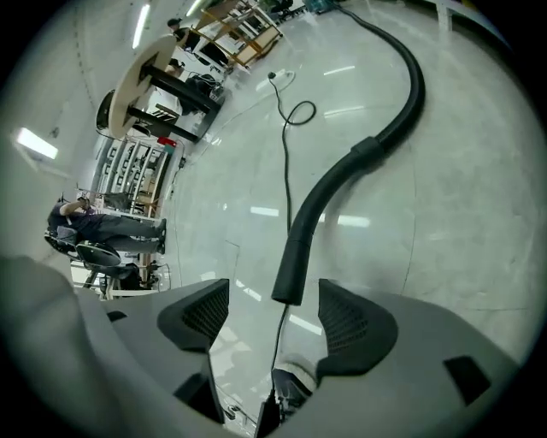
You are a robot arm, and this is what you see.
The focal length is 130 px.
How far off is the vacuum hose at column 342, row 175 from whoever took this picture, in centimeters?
20 centimeters
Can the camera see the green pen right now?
no
